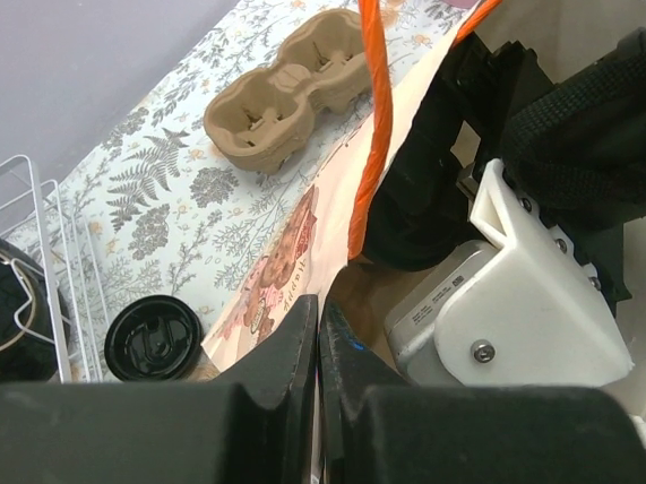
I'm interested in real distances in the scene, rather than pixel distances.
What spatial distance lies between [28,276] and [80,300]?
0.215 feet

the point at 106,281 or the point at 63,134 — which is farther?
the point at 63,134

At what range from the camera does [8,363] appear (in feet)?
1.282

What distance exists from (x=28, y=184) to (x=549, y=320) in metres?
0.600

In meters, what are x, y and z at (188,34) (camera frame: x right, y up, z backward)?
(-0.198, 0.304, -0.655)

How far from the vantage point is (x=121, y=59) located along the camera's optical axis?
0.602 m

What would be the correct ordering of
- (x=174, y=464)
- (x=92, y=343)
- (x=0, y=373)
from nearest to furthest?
(x=174, y=464) < (x=0, y=373) < (x=92, y=343)

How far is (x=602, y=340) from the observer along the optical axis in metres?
0.109

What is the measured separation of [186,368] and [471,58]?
347 mm

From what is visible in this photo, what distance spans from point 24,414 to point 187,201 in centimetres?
51.8

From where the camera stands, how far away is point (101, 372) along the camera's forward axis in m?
0.451

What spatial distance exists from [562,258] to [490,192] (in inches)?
1.19

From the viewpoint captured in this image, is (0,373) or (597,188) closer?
(597,188)

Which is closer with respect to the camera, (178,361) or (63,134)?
(178,361)

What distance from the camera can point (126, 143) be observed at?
600mm

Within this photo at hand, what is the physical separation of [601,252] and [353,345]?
11.4 cm

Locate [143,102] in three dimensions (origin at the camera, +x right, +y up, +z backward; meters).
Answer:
(-0.254, 0.197, -0.628)

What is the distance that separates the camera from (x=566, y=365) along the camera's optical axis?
0.112m

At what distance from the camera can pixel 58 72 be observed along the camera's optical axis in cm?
55.2

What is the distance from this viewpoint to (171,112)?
0.603 m

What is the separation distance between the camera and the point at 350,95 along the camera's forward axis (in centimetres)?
48.1

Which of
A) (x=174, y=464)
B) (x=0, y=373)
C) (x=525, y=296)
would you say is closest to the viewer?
(x=174, y=464)

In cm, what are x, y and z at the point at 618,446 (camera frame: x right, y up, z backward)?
(2.0, -1.4, -3.0)
